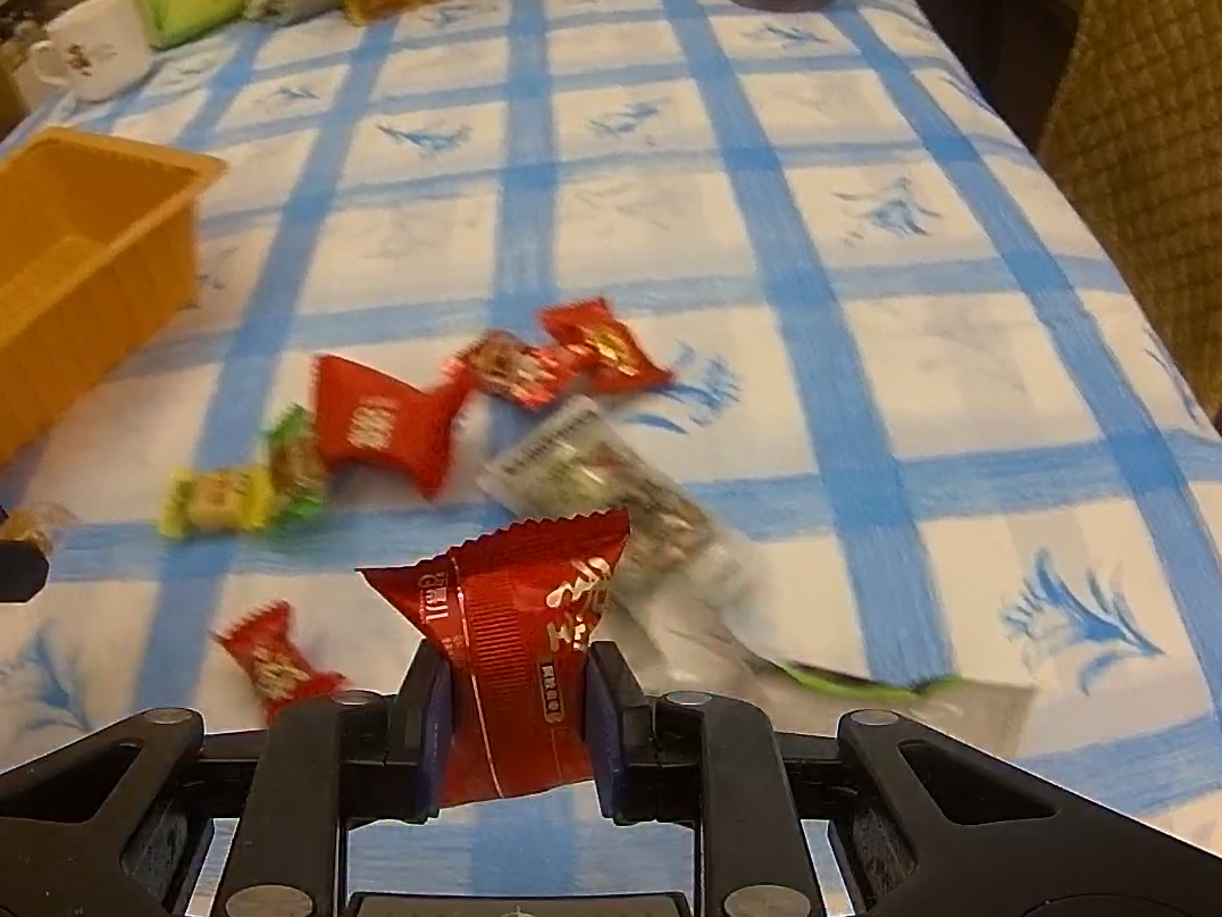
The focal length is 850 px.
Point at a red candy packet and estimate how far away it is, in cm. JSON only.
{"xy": [516, 602], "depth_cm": 13.6}
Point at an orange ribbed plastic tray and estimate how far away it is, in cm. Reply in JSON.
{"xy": [55, 217], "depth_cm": 46.1}
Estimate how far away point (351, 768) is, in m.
0.086
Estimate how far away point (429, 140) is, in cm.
46.8
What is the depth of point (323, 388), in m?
0.302
